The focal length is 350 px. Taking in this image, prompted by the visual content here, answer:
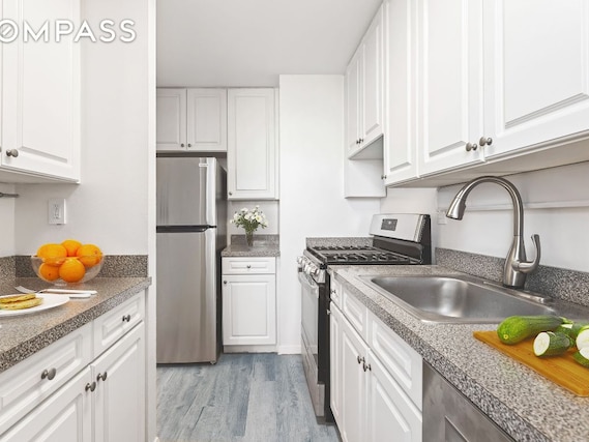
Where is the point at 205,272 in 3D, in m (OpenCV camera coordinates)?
(-0.71, 0.41, 2.79)

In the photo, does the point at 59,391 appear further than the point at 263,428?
No

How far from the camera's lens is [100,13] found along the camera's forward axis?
1.62 metres

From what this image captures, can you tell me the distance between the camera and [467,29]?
1.19 m

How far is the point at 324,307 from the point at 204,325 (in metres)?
1.21

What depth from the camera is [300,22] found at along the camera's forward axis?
230 cm

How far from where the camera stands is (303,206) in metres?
3.09

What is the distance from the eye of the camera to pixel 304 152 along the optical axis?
3099 millimetres

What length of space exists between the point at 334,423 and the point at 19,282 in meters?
1.79

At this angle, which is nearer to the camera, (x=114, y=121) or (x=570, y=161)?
(x=570, y=161)

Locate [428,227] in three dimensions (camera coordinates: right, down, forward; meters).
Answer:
(0.77, 0.04, 2.08)

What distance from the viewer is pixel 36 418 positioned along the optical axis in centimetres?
84

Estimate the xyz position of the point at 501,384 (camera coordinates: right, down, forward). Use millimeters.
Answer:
(341, 270, 595)

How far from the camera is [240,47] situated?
2.59 metres

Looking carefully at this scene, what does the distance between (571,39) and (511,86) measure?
19 cm

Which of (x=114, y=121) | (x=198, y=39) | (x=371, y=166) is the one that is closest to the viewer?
(x=114, y=121)

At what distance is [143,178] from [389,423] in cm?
141

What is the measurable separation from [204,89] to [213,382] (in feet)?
8.43

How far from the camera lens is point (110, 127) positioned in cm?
163

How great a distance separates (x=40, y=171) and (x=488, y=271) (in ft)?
6.20

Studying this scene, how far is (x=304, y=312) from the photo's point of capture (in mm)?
2651

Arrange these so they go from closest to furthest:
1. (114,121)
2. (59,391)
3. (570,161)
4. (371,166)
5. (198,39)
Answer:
(59,391) → (570,161) → (114,121) → (198,39) → (371,166)

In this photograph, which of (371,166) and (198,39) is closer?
(198,39)
